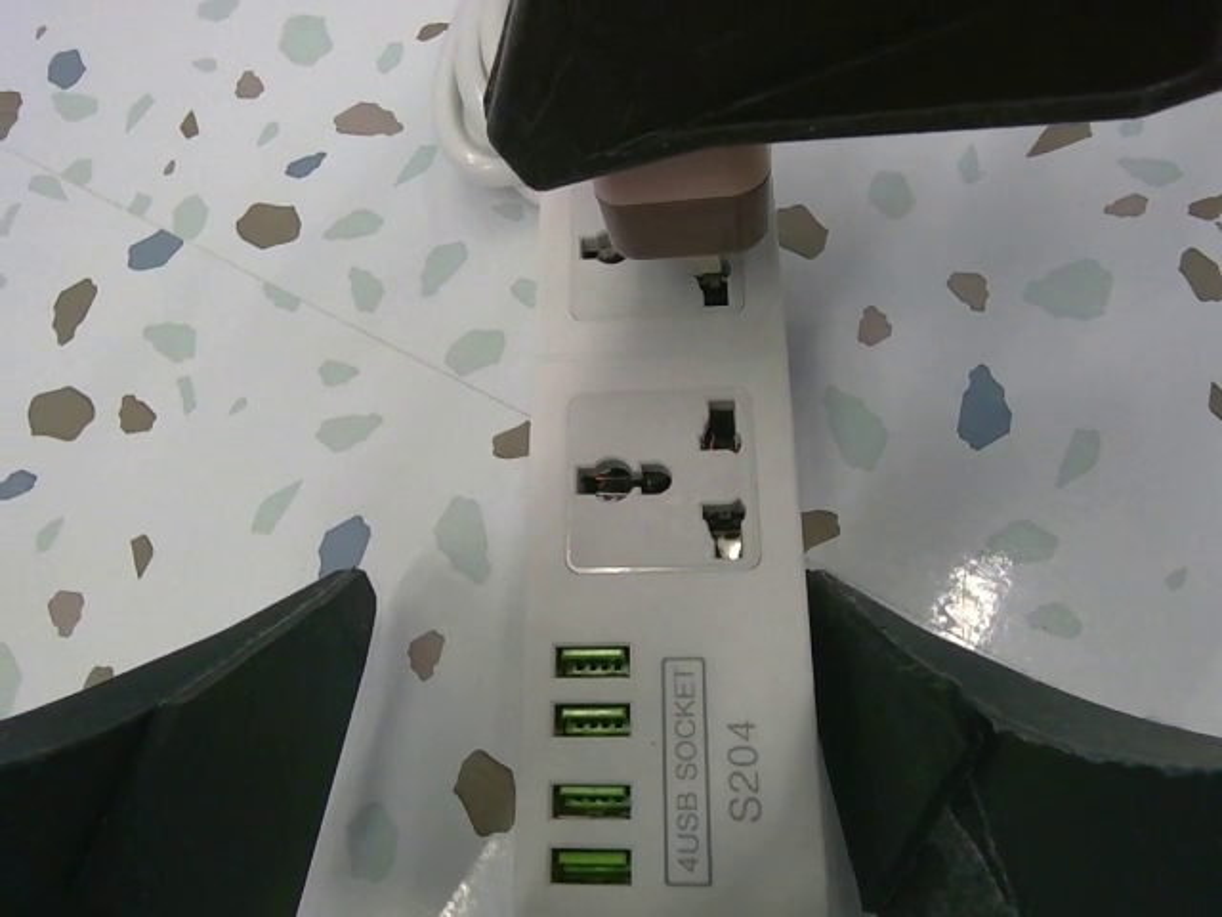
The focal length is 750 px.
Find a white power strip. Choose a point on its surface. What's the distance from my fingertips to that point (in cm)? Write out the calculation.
Where the fingertips would meet: at (582, 587), depth ≈ 14.8 cm
White power strip: at (659, 574), depth ≈ 12.6 cm
Forward = object depth - fingertip depth = 12.6 - 14.8 = -2.2 cm
Right of the fingertips ≈ 1.4 cm
Down from the fingertips ≈ -0.6 cm
Straight-line distance = √(forward² + right² + down²) = √((-2.2)² + 1.4² + (-0.6)²) = 2.7 cm
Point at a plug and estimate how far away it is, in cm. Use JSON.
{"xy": [678, 207], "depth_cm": 11.3}
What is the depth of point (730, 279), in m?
0.142
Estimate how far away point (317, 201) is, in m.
0.201
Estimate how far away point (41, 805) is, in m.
0.063
